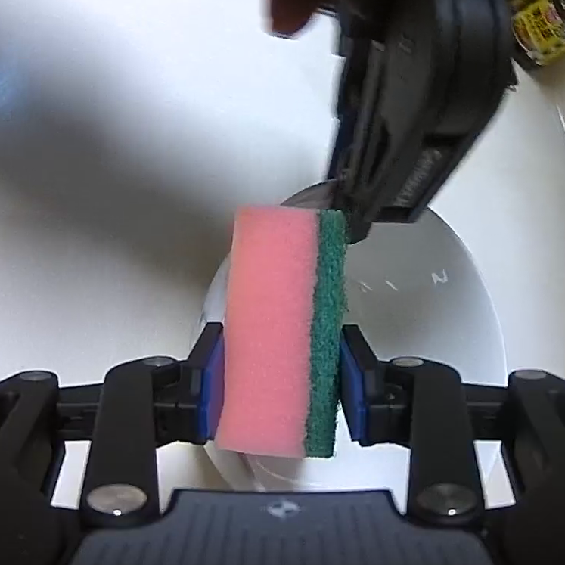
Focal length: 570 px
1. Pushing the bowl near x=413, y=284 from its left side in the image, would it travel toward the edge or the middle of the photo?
the edge
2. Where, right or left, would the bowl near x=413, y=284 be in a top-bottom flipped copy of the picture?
right
